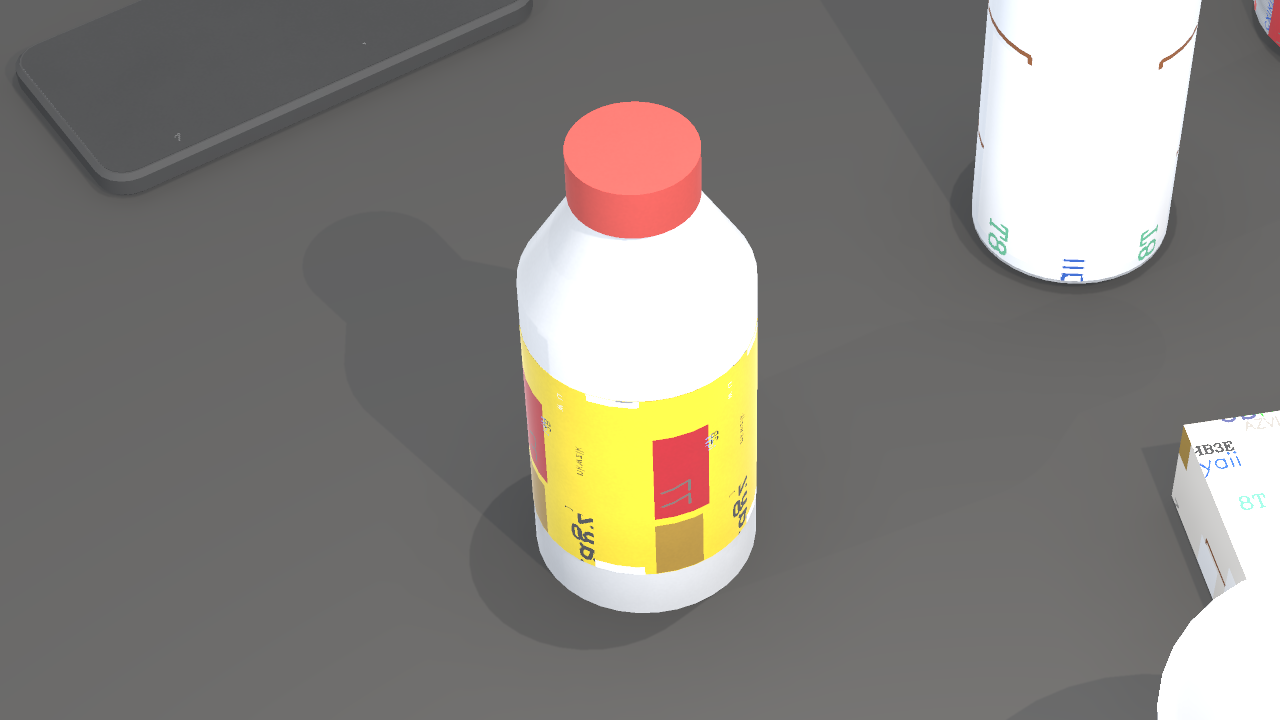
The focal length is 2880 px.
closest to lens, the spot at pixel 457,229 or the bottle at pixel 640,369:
The bottle at pixel 640,369.
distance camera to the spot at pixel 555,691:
0.685 m.
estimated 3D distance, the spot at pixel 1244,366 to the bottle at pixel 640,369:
0.195 m.
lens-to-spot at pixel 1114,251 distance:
0.761 m.
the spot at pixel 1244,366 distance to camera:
0.751 m.
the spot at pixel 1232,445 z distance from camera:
0.695 m.
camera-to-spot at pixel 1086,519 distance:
0.717 m.
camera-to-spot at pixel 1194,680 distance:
0.567 m.
